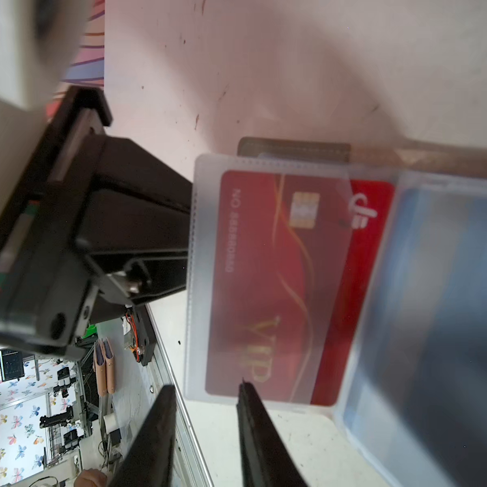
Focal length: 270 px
Query: What translation, sideways and vertical only, points the jaws at the blue card at pixel (x=485, y=315)?
(A) left: 2.8 inches, down: 1.6 inches
(B) right: 2.8 inches, up: 1.6 inches
(C) right: 2.8 inches, down: 1.6 inches
(D) left: 2.8 inches, up: 1.6 inches
Result: (B)
Query: From where the fingers are now, what move reaches the red card at pixel (x=271, y=274)? Give all three directions.
(A) right: 0.8 inches, down: 1.4 inches, forward: 0.7 inches
(B) right: 0.8 inches, up: 1.4 inches, forward: 0.7 inches
(C) left: 0.8 inches, up: 1.4 inches, forward: 0.7 inches
(D) left: 0.8 inches, down: 1.4 inches, forward: 0.7 inches
Result: (B)
